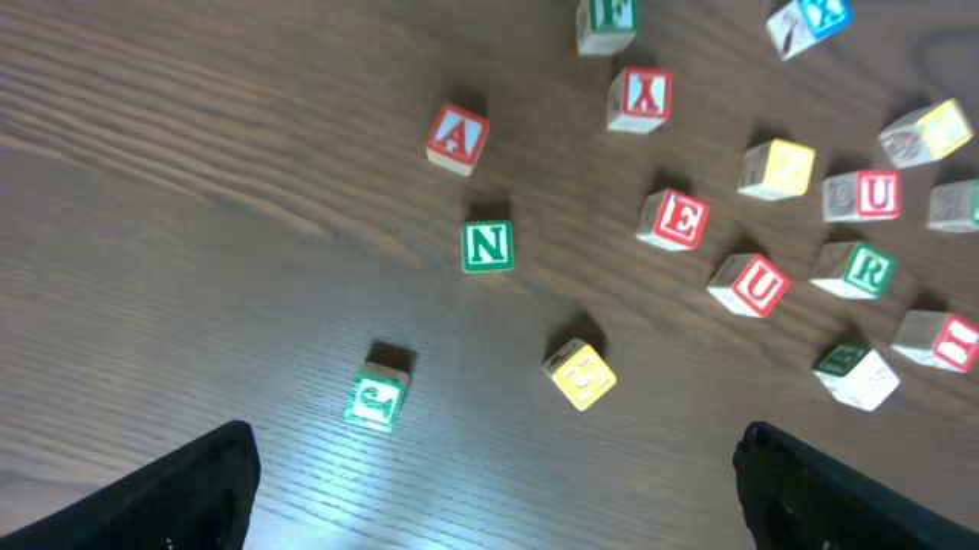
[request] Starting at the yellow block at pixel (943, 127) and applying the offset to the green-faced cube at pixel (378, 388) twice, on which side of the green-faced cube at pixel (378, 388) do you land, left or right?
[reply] Left
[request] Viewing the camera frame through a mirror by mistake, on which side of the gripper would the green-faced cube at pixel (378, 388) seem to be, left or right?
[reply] Right
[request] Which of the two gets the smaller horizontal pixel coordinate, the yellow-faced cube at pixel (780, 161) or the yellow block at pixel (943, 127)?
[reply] The yellow-faced cube
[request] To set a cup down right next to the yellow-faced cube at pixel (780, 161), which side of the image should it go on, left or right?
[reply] Right
